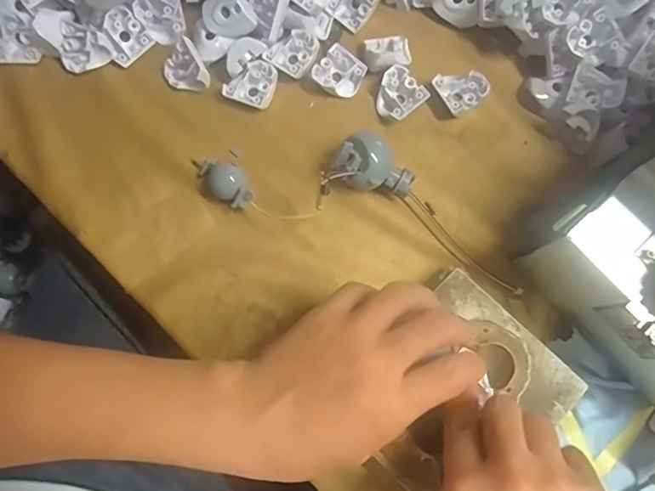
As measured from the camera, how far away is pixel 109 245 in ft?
1.080

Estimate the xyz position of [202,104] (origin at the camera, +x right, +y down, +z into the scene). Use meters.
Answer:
(-0.087, -0.098, 0.351)

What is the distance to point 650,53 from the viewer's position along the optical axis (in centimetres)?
33.9

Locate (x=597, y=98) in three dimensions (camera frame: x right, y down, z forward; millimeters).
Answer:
(181, -99, 339)

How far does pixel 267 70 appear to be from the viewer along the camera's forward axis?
0.345 meters

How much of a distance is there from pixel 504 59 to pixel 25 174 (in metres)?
0.348

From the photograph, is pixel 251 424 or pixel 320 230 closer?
pixel 251 424

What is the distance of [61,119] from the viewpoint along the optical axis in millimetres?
351

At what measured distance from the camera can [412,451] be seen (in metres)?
0.281

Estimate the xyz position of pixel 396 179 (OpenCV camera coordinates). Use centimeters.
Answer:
(4.4, -4.2, 32.2)

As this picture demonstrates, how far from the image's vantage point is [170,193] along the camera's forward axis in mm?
339

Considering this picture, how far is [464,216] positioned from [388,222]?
5.2 cm

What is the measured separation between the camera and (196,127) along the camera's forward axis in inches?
13.68

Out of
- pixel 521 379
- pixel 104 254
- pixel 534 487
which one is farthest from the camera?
pixel 104 254

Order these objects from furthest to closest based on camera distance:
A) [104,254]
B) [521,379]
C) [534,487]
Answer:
[104,254]
[521,379]
[534,487]

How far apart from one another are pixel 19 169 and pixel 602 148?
0.393m

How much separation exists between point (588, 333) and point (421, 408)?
15.4 cm

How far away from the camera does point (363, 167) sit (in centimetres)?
31.2

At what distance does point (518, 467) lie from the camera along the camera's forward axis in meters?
0.217

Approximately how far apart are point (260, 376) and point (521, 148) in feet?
0.796

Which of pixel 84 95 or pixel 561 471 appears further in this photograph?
pixel 84 95

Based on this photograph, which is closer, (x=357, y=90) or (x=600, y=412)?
(x=600, y=412)

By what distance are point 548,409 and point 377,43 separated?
0.875 feet
